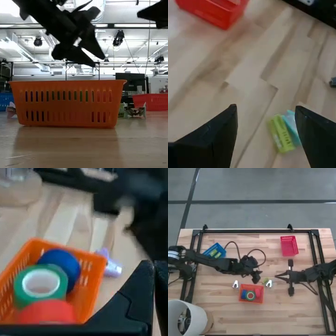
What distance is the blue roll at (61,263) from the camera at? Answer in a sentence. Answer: Seen from the camera, the blue roll at (61,263) lies at a depth of 34 centimetres.
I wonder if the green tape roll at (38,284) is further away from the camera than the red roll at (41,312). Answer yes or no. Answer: yes
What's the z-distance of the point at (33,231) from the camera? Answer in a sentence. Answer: The depth of the point at (33,231) is 48 centimetres.
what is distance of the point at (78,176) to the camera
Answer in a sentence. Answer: The camera sees the point at (78,176) at a depth of 63 centimetres.
